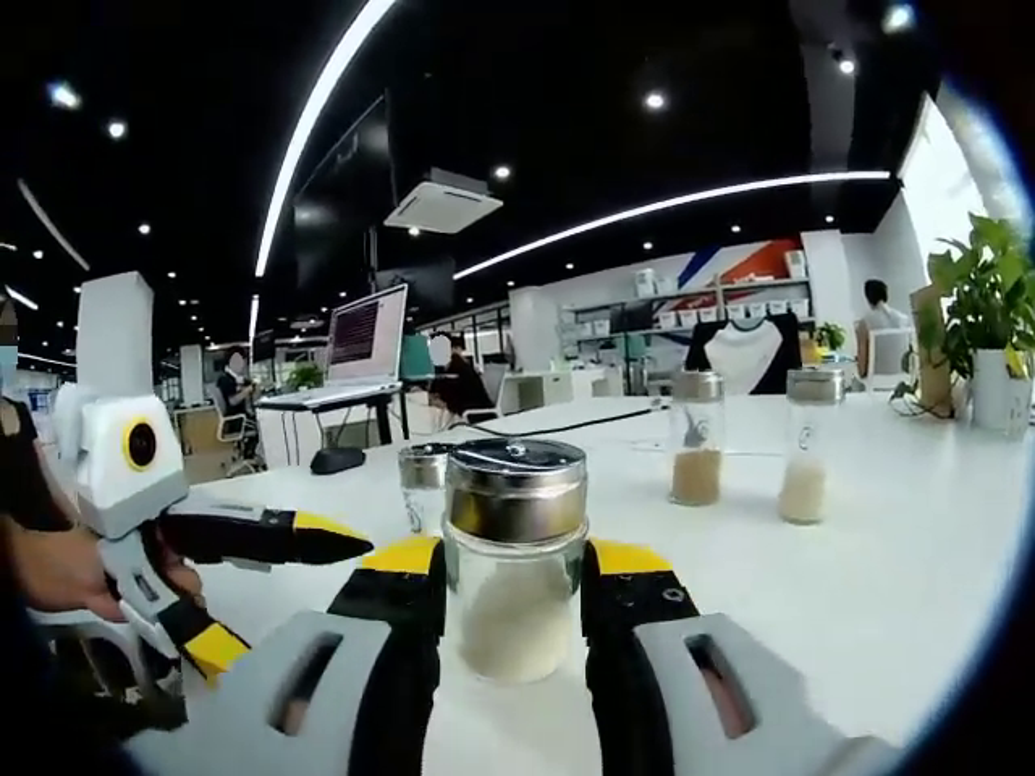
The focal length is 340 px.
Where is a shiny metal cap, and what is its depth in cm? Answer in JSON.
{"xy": [518, 489], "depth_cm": 8.7}
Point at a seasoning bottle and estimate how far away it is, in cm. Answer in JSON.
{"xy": [515, 558], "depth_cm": 8.6}
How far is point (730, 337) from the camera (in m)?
1.02
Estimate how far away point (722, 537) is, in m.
0.21
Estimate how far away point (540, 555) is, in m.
0.09
